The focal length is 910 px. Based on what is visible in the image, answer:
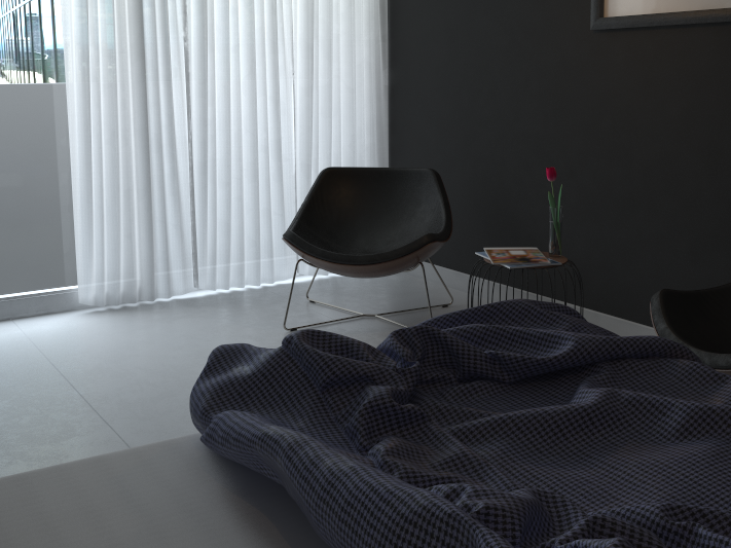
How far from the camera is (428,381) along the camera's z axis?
184cm

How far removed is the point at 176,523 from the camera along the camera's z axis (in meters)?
1.51

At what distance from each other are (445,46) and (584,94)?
1.04 m

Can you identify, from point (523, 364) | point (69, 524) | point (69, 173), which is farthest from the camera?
point (69, 173)

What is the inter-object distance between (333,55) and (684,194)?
7.36 ft

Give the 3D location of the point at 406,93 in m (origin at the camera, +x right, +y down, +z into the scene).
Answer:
(0.23, -1.03, 5.10)

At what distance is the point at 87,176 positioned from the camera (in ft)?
14.4

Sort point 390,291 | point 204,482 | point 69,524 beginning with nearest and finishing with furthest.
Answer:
point 69,524 → point 204,482 → point 390,291

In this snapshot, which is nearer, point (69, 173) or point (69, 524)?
point (69, 524)

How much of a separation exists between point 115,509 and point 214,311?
118 inches

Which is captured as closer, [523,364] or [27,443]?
[523,364]

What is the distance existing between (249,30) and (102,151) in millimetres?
998

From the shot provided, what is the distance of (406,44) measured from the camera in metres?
5.04

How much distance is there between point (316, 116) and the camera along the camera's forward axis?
16.5 feet

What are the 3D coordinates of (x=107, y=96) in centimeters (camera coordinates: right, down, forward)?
(-127, -87, 441)

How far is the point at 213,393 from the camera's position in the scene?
5.74ft

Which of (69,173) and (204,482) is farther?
(69,173)

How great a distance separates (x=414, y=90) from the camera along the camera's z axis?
503 cm

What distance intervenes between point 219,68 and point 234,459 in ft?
11.4

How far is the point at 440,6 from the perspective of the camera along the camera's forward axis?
15.5ft

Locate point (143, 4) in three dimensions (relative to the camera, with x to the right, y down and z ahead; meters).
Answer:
(-1.11, -1.34, 4.44)

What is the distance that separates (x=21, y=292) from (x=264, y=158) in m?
1.42

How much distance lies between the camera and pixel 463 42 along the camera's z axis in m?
4.61
